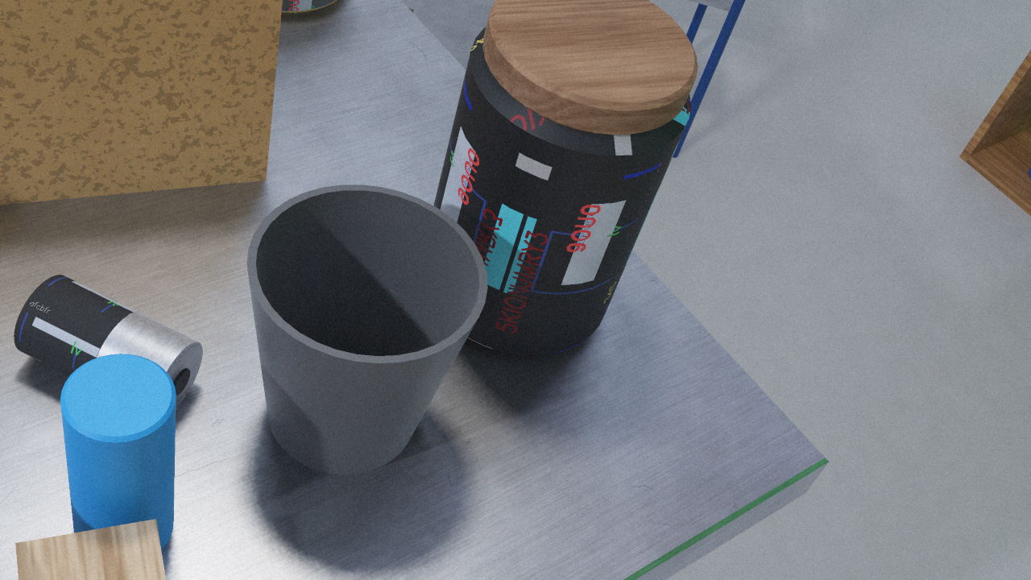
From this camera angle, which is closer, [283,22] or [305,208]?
[305,208]

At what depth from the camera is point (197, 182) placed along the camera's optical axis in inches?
20.95

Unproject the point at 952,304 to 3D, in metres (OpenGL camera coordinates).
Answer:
(0.664, -0.023, -1.769)

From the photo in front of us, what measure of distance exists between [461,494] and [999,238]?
167.2 centimetres

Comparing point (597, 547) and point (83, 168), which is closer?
point (597, 547)

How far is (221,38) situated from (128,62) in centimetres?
3.8

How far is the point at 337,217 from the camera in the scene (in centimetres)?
43.6

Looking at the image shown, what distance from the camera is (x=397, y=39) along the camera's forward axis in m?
0.642

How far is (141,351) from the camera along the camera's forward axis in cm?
42.8

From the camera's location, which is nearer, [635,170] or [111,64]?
[635,170]

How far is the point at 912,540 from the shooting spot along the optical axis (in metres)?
1.451

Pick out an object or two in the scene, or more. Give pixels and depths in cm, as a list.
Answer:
- cylinder [120, 443]: 34.9 cm
- jar [562, 158]: 42.1 cm

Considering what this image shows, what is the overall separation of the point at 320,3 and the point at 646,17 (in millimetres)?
250

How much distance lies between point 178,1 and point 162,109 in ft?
0.180

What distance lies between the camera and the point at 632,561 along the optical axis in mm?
453

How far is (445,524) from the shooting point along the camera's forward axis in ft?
1.461

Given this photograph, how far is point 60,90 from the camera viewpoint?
0.468 metres

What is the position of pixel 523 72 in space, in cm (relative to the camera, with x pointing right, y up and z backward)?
(0.3, 7.7, -41.0)
